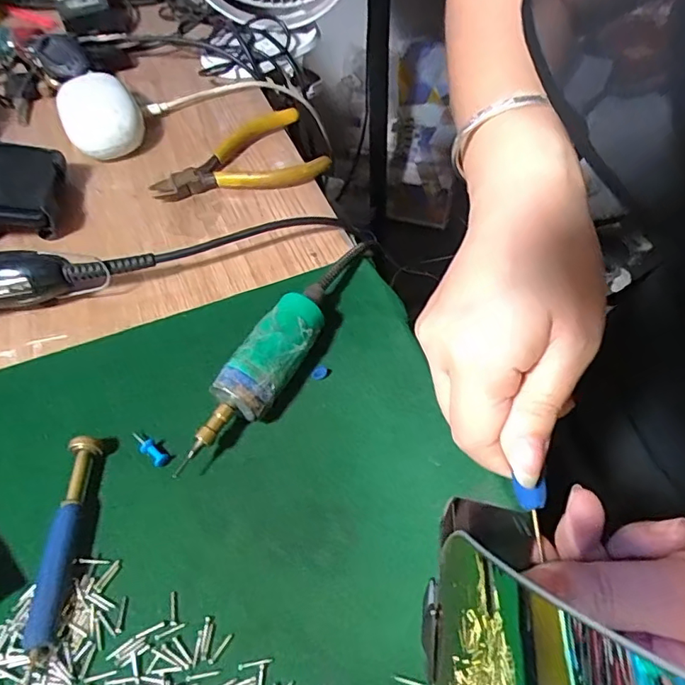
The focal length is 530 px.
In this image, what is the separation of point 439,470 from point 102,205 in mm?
297

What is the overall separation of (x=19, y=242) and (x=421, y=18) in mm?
1208

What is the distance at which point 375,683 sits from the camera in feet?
0.641

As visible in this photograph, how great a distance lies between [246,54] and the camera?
1.527 ft

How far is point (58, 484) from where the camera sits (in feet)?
0.821

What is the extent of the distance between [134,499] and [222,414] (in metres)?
0.055

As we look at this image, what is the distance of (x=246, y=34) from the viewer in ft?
1.574

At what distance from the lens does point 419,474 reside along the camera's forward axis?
0.239 m

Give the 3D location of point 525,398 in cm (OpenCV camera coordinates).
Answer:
(6.5, 2.0, 18.9)

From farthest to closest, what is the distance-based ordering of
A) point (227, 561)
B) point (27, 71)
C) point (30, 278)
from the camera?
point (27, 71)
point (30, 278)
point (227, 561)

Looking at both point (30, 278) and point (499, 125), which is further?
point (30, 278)

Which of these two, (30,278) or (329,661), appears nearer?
(329,661)

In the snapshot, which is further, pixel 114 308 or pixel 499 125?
pixel 114 308

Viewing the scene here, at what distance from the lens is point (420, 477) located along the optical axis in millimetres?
239

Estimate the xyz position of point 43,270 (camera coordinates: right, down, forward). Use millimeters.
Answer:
(-170, -41, 302)

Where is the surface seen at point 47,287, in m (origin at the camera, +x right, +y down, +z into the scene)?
(-0.170, -0.032, 0.306)

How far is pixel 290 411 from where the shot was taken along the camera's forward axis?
263mm

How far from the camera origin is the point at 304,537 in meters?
0.227

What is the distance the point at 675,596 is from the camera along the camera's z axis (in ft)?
0.541

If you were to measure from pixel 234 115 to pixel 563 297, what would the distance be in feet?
1.114

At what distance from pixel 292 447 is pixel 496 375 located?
109 mm

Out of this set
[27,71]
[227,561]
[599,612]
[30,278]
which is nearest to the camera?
[599,612]

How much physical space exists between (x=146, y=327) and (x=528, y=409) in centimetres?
21.4
